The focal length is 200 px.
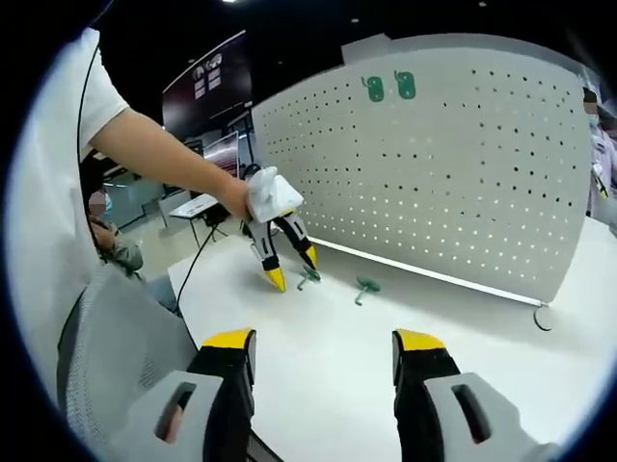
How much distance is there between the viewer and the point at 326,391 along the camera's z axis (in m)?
0.180

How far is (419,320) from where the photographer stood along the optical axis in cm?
24.7

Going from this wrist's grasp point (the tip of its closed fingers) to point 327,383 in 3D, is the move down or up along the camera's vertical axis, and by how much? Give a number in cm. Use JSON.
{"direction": "down", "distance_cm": 11.2}

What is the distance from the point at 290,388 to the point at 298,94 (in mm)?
495

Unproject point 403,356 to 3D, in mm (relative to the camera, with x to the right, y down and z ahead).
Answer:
(38, 55, 76)

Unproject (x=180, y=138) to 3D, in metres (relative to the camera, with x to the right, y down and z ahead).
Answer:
(-0.659, -0.467, 0.711)

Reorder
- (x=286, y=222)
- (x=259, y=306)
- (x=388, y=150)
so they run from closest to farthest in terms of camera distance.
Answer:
(x=388, y=150), (x=259, y=306), (x=286, y=222)

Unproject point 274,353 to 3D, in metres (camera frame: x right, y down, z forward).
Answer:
(-0.062, 0.156, 0.236)

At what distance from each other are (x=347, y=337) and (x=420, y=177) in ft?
0.827

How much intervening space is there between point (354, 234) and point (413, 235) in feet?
0.420

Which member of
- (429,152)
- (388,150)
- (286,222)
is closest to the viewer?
(429,152)

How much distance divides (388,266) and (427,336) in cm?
29.5

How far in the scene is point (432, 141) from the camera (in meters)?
0.234

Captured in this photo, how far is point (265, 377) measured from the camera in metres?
0.202

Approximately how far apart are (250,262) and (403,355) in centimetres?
44.0

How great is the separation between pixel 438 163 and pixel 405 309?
0.219 metres

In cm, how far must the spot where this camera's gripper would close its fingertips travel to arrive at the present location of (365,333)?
15.1

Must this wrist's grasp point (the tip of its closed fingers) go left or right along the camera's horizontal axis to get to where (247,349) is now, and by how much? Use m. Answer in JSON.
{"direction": "left", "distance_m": 0.047}

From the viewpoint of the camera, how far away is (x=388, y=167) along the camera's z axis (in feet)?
0.984

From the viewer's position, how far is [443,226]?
0.276m

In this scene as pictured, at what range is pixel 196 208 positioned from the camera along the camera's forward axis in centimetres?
68.1

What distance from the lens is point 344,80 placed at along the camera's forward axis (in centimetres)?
27.0

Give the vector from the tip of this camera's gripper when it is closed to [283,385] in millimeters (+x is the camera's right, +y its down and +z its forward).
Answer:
(-55, 119, 63)

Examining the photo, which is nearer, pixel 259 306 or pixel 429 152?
pixel 429 152

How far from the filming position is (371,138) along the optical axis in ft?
0.969

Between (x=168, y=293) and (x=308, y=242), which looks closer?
(x=308, y=242)

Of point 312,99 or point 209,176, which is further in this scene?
point 312,99
